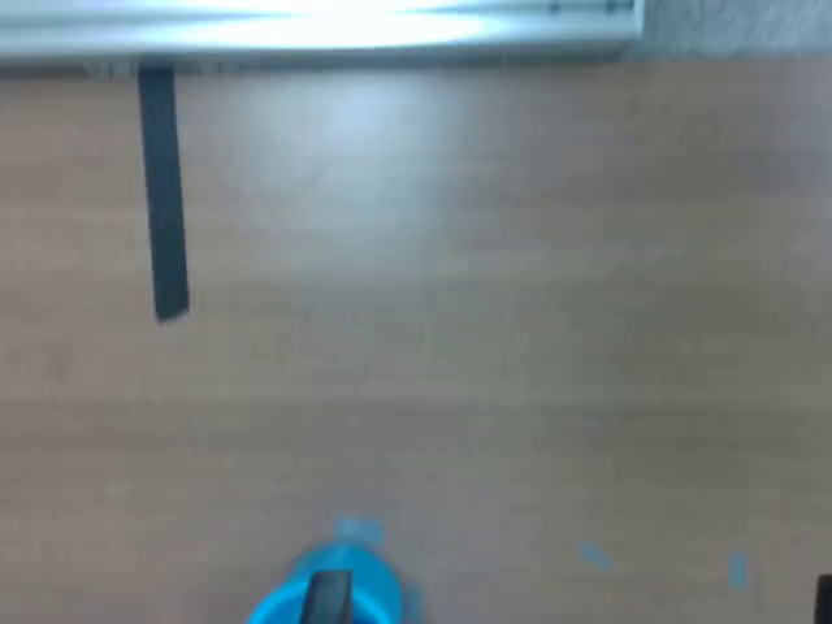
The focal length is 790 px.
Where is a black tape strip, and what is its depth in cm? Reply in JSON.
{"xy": [164, 195], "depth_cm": 52.4}
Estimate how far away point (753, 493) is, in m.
0.523
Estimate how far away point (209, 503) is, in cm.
55.4
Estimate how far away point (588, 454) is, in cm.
52.7
